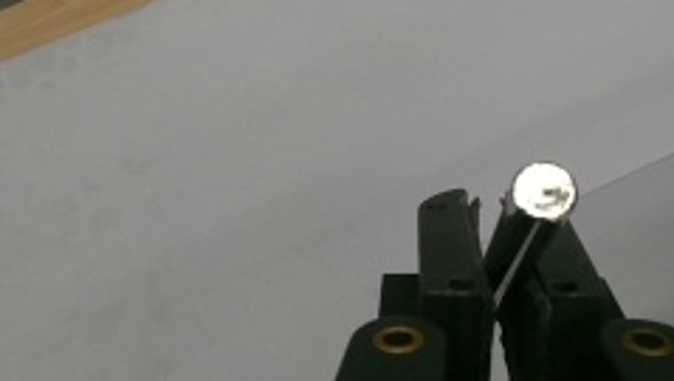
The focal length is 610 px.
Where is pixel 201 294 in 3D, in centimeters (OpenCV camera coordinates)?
(-5.0, 3.9, 23.8)

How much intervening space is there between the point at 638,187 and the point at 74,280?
0.732 ft

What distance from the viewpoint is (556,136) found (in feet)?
0.810

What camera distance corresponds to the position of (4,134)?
0.966 feet

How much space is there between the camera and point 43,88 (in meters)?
0.305

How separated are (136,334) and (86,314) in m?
0.023

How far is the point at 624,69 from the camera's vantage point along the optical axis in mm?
259

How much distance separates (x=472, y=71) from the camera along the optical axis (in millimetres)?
271

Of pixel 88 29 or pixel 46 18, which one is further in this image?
pixel 46 18

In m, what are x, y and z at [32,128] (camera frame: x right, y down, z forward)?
(-0.133, -0.027, 0.293)

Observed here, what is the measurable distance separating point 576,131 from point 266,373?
0.156m

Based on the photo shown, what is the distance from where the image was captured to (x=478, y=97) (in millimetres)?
264

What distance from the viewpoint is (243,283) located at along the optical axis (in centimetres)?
23.7

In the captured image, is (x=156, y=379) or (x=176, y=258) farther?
(x=176, y=258)

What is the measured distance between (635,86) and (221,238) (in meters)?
0.187

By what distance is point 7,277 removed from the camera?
10.07 inches

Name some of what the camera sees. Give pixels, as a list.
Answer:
- small round metal stud (545,193)

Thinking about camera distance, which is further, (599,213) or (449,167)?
(449,167)
